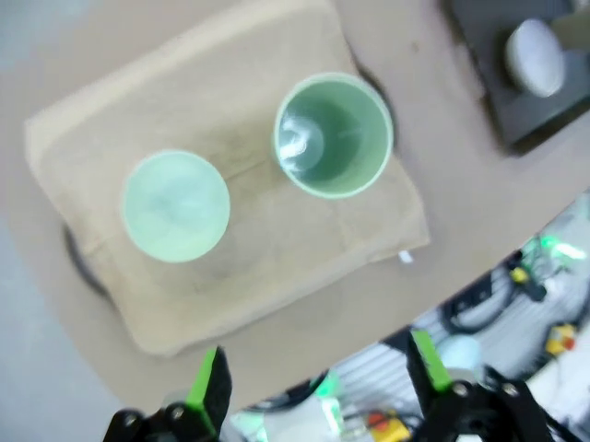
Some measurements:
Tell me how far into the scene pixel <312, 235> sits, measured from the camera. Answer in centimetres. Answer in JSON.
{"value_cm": 40.2}
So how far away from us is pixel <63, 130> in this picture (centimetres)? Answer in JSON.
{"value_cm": 32.3}
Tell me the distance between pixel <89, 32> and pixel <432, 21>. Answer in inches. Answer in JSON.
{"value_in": 18.0}
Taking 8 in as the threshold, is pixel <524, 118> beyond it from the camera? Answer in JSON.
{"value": true}
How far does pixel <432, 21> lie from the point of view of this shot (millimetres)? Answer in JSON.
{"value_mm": 378}
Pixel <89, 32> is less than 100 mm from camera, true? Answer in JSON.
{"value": false}
